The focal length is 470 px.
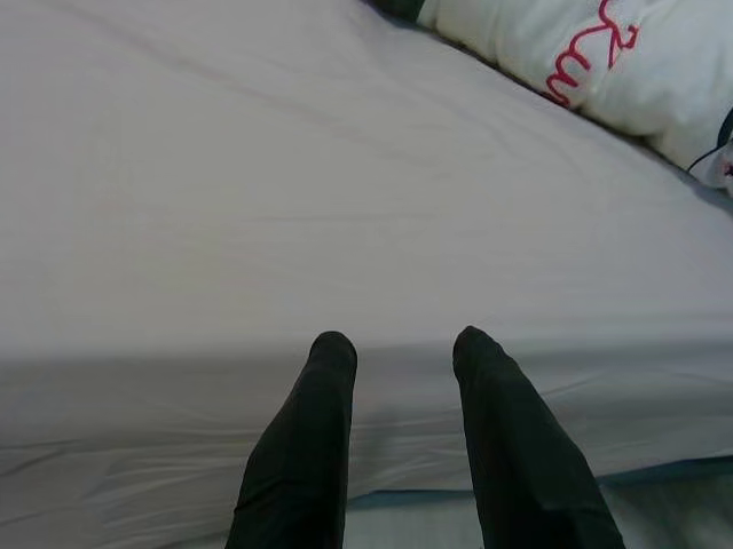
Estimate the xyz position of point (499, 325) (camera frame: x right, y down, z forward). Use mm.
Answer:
(59, 24, 223)

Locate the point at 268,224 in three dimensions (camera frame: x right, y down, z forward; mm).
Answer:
(-51, -24, 225)

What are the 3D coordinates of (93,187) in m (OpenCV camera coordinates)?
(-0.131, -0.041, 0.217)

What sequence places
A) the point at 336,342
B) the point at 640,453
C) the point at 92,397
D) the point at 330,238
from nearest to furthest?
the point at 336,342
the point at 92,397
the point at 330,238
the point at 640,453

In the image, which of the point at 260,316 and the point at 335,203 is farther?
the point at 335,203

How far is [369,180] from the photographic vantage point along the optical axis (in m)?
0.25

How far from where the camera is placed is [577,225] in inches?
10.49

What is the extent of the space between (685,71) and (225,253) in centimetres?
28.1

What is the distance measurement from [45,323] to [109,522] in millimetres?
137

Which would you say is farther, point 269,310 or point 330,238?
point 330,238

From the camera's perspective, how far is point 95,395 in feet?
0.61

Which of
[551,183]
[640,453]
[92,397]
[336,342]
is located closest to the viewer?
[336,342]

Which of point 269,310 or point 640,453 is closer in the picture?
point 269,310

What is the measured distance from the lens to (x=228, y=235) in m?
0.22

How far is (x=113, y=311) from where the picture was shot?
18.9 centimetres

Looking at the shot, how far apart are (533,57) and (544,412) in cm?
30.1

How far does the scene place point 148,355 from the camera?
188 mm

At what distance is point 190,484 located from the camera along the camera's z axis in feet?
0.79

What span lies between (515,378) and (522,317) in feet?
0.50

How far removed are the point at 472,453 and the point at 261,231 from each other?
165 mm

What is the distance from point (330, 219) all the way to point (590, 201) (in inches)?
6.19

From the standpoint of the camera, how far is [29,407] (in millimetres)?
183

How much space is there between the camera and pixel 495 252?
0.803ft
